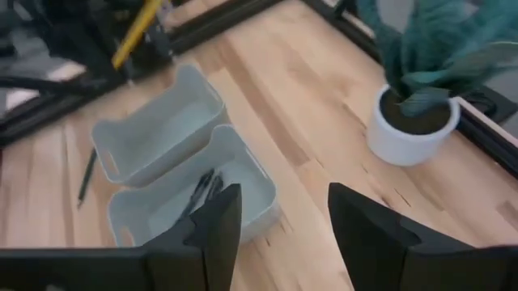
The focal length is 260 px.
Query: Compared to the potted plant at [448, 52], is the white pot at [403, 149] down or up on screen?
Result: down
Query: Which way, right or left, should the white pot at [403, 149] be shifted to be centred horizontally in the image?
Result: left
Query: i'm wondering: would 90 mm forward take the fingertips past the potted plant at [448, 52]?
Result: no
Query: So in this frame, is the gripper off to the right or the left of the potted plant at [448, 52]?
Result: left
